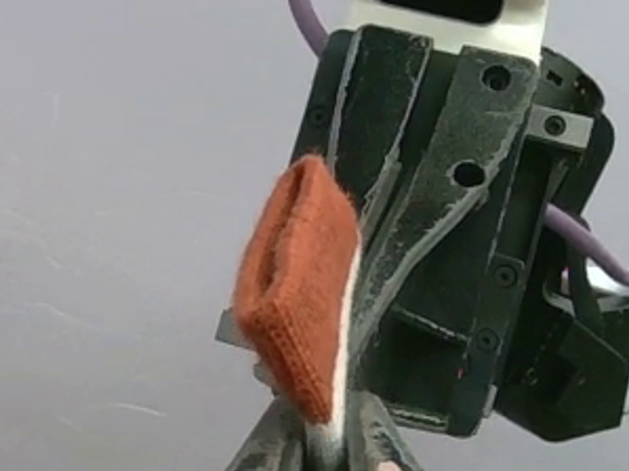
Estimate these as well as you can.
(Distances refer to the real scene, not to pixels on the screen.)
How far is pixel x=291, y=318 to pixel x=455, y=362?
12.0 centimetres
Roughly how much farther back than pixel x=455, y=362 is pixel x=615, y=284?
15.7 centimetres
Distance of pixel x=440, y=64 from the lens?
25.0 centimetres
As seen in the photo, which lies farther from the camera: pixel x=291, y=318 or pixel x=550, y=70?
pixel x=550, y=70
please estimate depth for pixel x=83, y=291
83.7 centimetres
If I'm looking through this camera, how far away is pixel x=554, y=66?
32.5 centimetres
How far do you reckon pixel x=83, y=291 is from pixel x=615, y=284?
56.4 centimetres
